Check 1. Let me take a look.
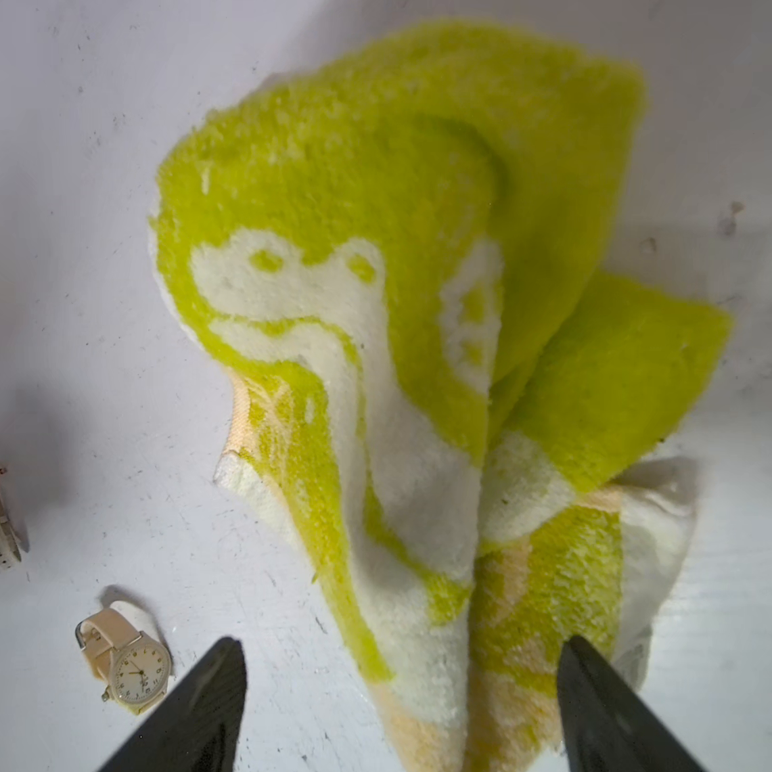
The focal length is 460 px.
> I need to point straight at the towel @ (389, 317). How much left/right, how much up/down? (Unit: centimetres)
That's 0.3 cm to the left and 6.3 cm up.
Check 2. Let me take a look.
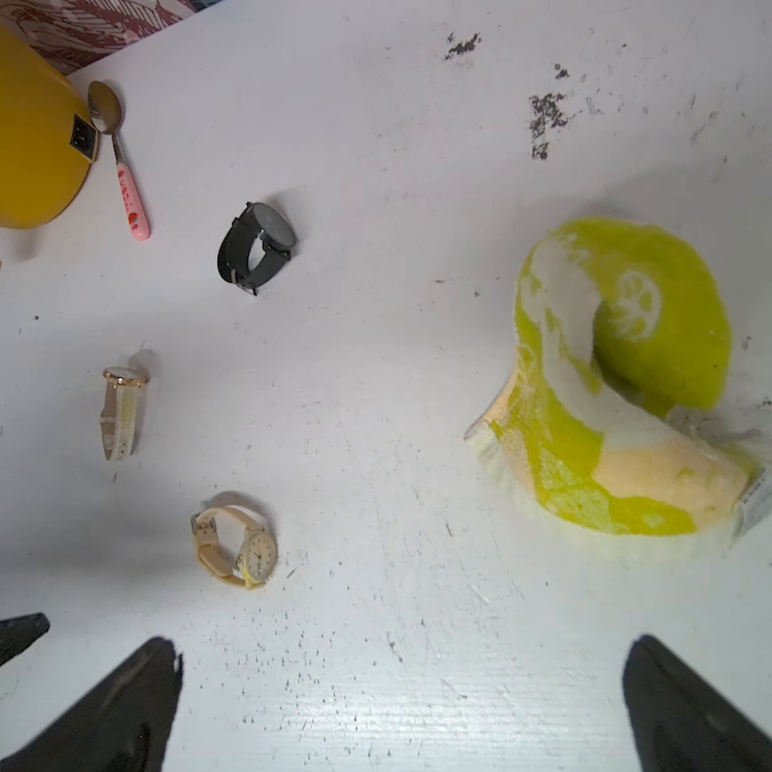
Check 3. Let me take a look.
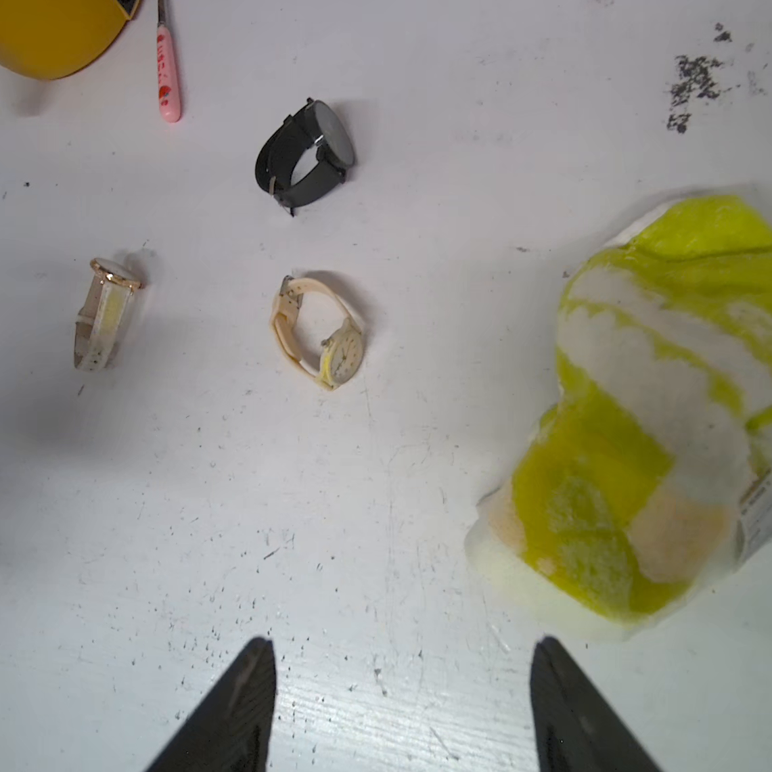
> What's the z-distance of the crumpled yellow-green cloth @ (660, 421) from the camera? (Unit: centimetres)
Somewhere near 13.1 cm.
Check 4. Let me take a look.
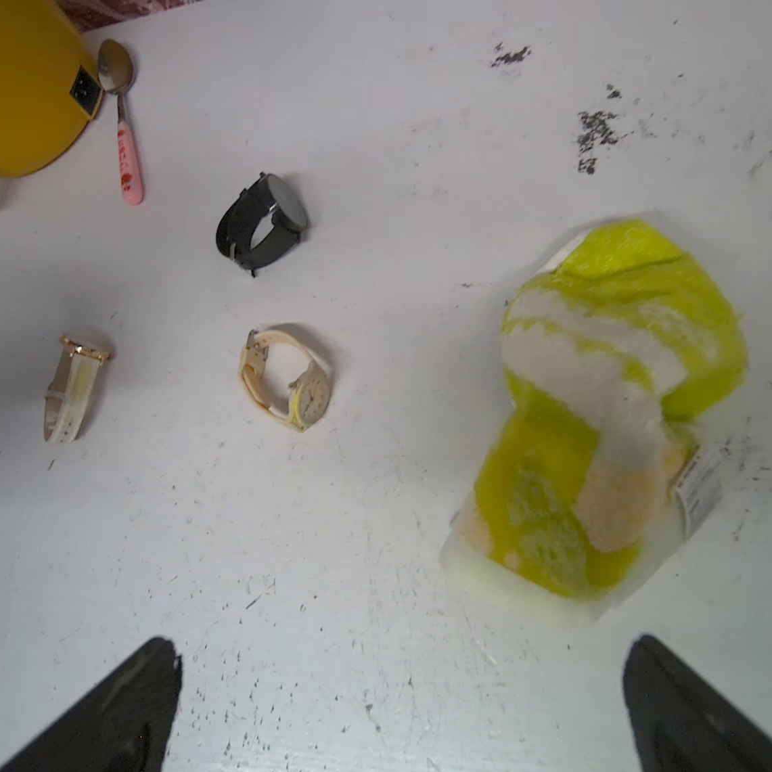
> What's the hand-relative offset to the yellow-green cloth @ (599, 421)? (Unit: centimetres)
6.1 cm to the right, 1.8 cm up and 6.4 cm forward from the fingertips.
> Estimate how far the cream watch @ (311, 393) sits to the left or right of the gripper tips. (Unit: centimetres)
Close to 5.7 cm to the left.
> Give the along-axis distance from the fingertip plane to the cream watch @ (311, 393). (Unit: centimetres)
18.9 cm in the pointing direction.
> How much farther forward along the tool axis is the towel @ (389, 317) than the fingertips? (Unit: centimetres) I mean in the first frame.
The towel @ (389, 317): 2.1 cm.
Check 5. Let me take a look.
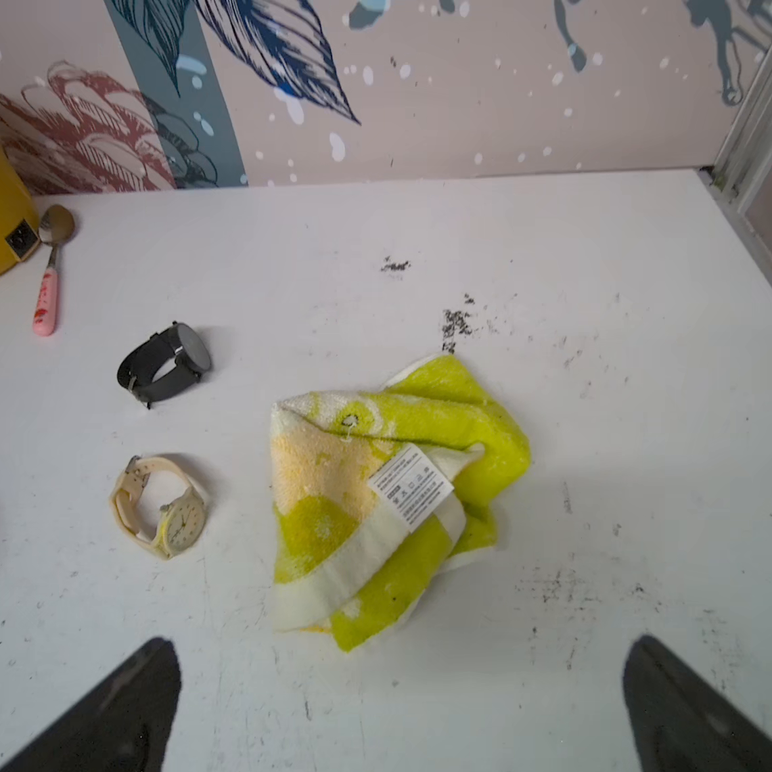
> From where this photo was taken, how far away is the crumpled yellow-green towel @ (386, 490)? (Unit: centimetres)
Looks like 22.5 cm.
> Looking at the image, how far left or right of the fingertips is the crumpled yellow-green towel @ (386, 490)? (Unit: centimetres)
My estimate is 0.8 cm to the left.
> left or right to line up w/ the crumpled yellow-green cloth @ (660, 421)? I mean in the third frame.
Right, that's it.
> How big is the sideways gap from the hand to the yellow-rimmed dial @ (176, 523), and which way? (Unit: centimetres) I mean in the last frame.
Something like 13.8 cm to the left.
